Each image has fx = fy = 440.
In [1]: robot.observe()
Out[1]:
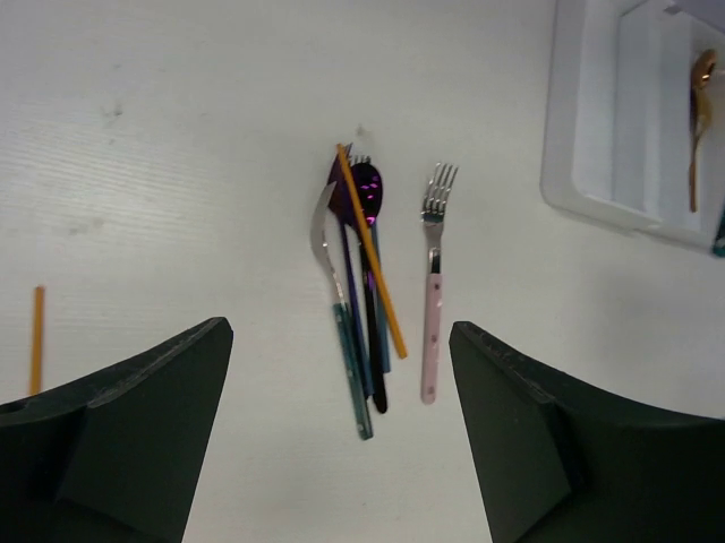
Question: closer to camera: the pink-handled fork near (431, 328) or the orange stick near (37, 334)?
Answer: orange stick

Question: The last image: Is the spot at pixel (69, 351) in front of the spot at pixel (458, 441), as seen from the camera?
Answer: yes

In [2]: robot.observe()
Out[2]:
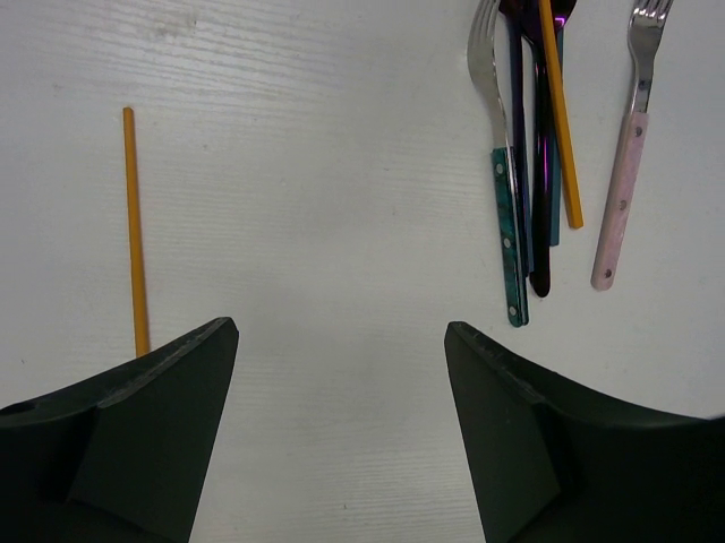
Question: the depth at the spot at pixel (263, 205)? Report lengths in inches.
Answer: 9.8

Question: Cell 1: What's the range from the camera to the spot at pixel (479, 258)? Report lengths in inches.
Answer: 16.7

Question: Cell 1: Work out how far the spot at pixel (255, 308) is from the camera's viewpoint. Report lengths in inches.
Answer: 13.5

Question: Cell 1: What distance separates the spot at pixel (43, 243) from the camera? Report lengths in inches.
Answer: 11.5

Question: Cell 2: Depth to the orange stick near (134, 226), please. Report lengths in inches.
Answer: 9.4

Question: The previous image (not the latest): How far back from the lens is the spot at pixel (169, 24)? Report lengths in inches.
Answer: 13.2

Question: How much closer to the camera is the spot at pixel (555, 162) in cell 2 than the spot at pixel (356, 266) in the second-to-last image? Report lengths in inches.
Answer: 4.1

